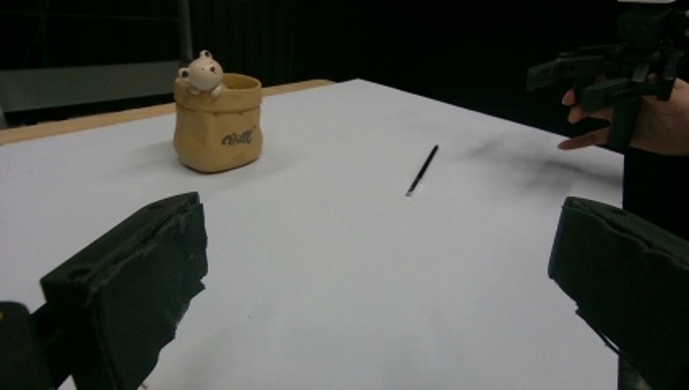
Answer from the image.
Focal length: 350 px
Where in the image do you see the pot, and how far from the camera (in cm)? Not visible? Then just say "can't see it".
column 220, row 122, 31.4 centimetres

